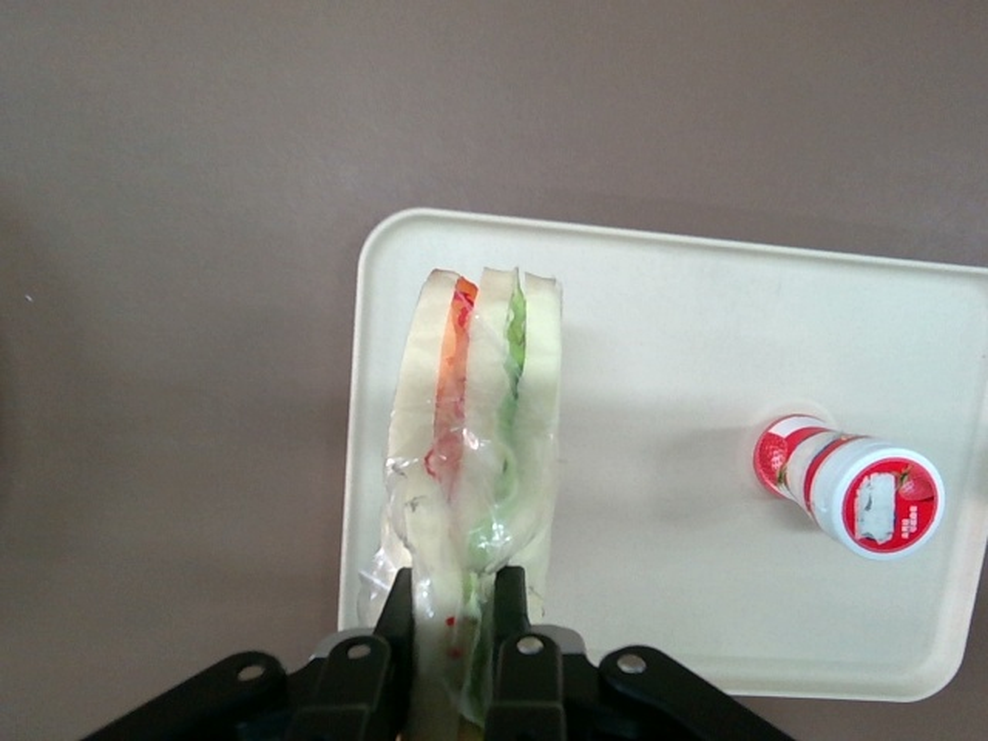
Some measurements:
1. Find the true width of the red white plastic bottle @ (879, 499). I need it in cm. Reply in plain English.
Approximately 4.9 cm.
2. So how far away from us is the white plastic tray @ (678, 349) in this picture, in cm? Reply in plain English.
Looks like 33.7 cm.
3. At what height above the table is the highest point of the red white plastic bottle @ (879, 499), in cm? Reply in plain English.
It reaches 8.0 cm.
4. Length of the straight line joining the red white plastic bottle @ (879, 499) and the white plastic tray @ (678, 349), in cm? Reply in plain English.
approx 12.1 cm
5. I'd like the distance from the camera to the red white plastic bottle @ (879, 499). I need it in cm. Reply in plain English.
Maybe 27.4 cm.
